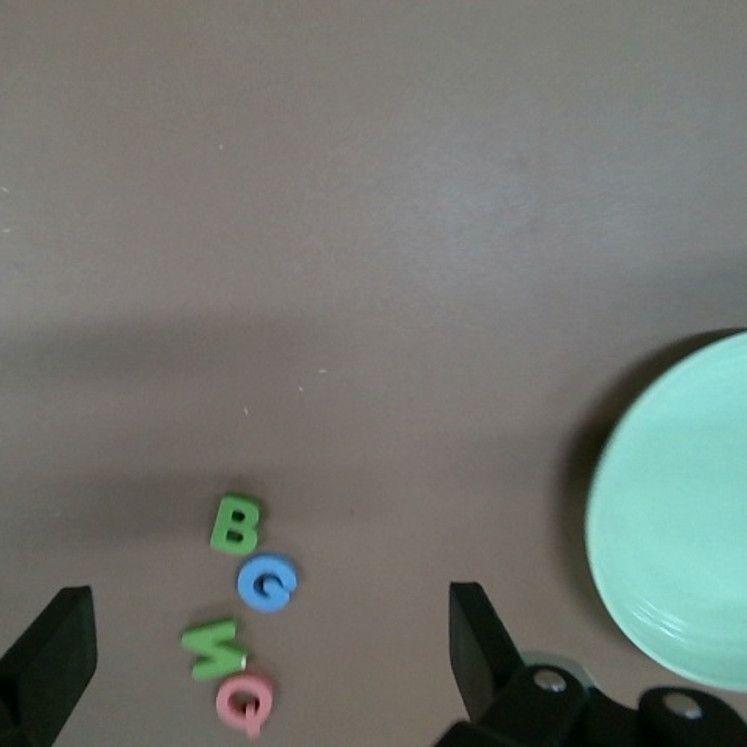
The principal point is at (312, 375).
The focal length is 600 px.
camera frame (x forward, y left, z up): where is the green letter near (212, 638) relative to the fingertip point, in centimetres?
(17.5, 4.5, -8.9)
